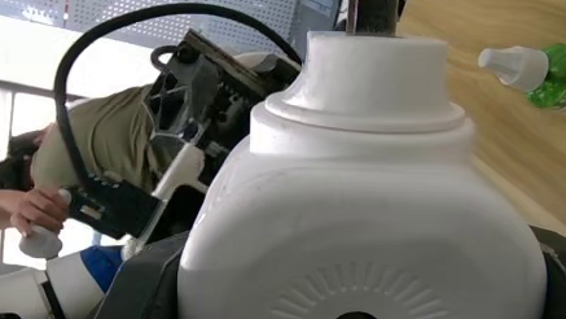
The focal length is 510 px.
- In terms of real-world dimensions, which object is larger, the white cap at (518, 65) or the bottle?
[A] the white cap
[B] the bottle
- B
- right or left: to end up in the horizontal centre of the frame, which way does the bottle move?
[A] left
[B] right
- A
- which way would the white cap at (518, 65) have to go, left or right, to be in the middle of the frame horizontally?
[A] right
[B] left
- B
